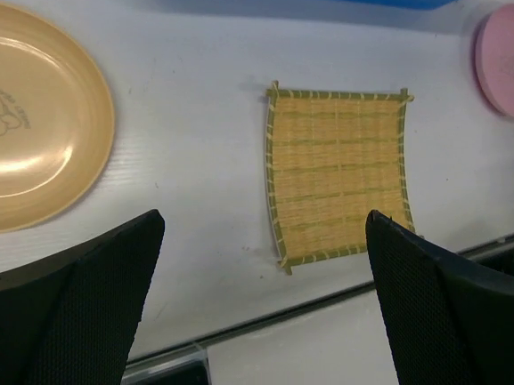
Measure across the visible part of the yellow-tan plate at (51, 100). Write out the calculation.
Physical size ≈ 17.3 cm
Edge pixels: (52, 25), (52, 215)
Size in pixels = 215 - 25 = 190 px
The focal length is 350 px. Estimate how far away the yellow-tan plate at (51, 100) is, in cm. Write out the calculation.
Distance from the camera = focal length × physical size / size in pixels = 350 × 17.3 / 190 = 31.9 cm
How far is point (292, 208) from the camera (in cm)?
42.2
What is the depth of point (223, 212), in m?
0.39
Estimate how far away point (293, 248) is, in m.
0.41
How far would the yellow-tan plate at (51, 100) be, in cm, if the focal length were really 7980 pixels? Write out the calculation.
Distance from the camera = focal length × physical size / size in pixels = 7980 × 17.3 / 190 = 726.6 cm
